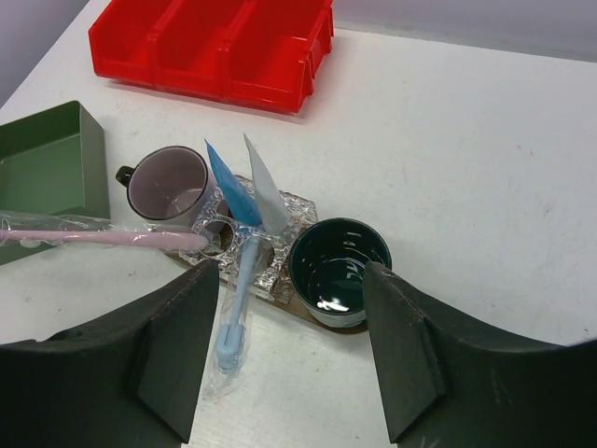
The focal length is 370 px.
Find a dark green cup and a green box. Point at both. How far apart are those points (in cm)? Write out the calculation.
Dark green cup: pixel (330, 254), depth ~ 37.8 cm
Green box: pixel (52, 153), depth ~ 57.5 cm
Offset across the image ~ 44.4 cm
Depth offset = 57.5 - 37.8 = 19.7 cm
Total distance = sqrt(offset across the image**2 + depth offset**2) = sqrt(44.4**2 + 19.7**2) = 48.6 cm
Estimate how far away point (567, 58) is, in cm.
55.2
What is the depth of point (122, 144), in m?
0.565
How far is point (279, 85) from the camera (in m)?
0.563
